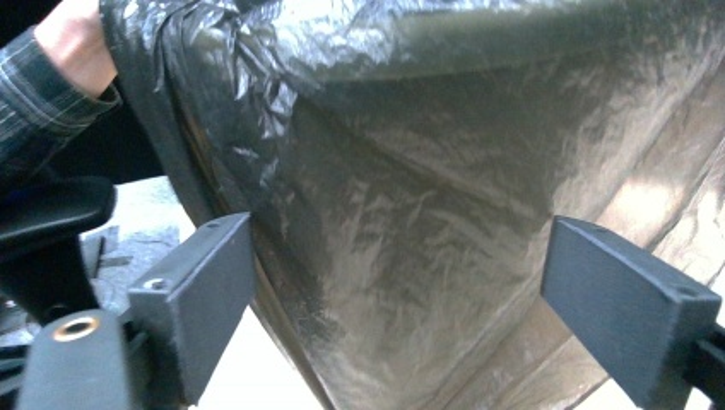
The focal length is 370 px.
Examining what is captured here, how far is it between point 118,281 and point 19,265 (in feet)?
3.093

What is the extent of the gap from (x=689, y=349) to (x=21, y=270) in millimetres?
551

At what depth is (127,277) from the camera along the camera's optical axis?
1.228 meters

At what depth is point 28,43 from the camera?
0.342 metres

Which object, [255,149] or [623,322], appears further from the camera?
[255,149]

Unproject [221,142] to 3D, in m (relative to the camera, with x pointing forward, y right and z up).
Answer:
(0.107, -0.040, 0.018)

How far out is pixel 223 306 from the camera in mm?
83

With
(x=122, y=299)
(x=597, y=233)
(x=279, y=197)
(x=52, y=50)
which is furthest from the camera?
(x=122, y=299)

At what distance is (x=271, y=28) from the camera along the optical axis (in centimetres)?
10.1

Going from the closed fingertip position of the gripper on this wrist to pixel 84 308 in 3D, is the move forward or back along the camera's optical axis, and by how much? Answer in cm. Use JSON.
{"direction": "forward", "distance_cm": 35.7}

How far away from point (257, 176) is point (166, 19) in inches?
1.95

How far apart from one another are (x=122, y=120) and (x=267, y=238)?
1.274m

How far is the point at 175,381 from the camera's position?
66 mm

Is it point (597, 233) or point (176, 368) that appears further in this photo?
point (597, 233)

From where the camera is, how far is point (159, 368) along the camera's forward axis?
0.216ft

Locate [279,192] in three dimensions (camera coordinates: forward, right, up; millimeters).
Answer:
(111, -24, 4)

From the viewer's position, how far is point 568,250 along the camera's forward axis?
93mm

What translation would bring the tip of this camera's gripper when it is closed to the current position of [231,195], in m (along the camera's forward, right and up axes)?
(0.006, -0.050, 0.012)

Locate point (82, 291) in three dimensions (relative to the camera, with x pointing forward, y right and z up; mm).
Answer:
(459, -347, -106)

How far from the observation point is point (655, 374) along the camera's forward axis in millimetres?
67

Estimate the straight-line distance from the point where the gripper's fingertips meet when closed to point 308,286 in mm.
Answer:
41

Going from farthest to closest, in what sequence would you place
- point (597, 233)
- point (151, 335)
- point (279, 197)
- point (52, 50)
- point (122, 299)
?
point (122, 299), point (52, 50), point (279, 197), point (597, 233), point (151, 335)

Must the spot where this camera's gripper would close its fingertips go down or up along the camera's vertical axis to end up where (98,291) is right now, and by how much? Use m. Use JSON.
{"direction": "down", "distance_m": 0.268}

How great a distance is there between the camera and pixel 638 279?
0.233 ft

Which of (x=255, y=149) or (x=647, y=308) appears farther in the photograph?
(x=255, y=149)
